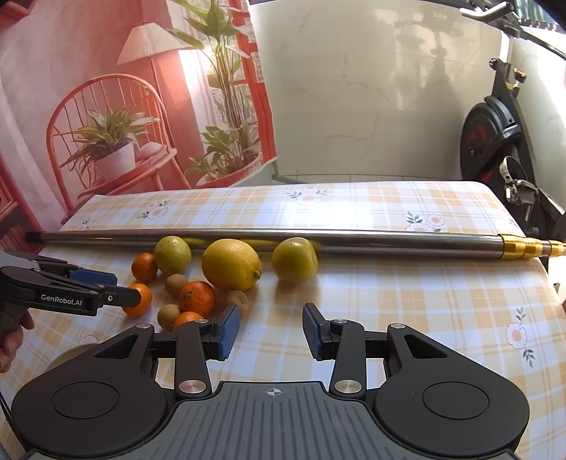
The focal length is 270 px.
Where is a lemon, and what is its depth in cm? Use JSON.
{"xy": [230, 262], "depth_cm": 25.0}
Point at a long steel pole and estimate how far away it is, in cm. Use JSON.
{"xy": [329, 241], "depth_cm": 28.1}
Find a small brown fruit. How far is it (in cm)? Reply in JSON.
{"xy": [169, 312], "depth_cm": 24.5}
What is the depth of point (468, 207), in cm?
31.4
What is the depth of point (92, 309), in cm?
17.2
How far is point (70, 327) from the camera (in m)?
0.269
